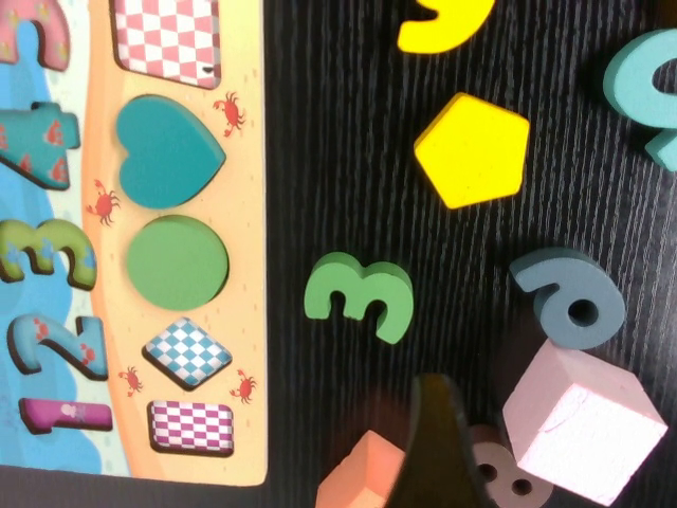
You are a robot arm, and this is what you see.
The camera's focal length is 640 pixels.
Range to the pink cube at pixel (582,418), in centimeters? 20.1 centimeters
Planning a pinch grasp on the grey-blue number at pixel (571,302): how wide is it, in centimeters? 2.6 centimeters
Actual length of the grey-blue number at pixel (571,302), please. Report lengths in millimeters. 36 millimeters
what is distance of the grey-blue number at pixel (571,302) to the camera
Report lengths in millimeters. 211 millimeters
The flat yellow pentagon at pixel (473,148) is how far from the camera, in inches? 7.8 inches
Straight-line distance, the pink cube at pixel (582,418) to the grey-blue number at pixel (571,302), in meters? 0.037 meters
